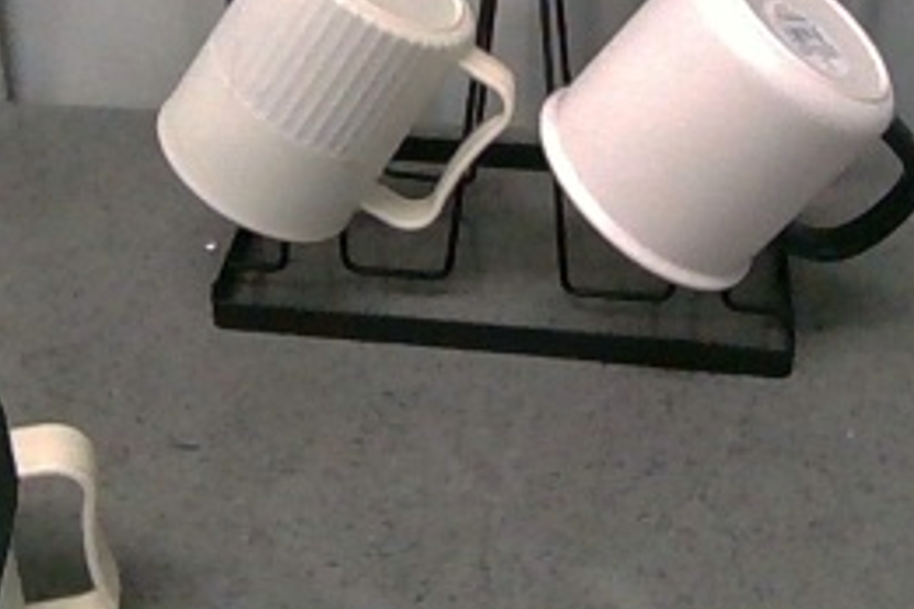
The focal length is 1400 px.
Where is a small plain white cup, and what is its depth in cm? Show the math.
Pixel: (737, 92)
Endpoints: (624, 26), (805, 202)
Size in pixels = √((805 − 624)² + (202 − 26)²) = 252 px
Physical size ≈ 8.4 cm
Depth = focal length × physical size ÷ size in pixels = 1400 × 8.4 ÷ 252 = 46.7 cm
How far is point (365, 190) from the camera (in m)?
0.51
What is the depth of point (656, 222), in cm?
46.4
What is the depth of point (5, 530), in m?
0.10
